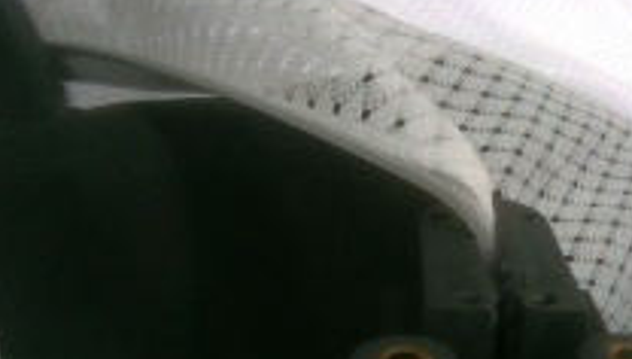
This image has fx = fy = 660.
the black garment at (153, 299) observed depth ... 7 in.
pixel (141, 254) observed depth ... 7 in.
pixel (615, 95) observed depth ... 13 in.
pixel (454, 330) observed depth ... 3 in.
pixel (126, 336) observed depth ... 7 in.
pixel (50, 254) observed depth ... 7 in.
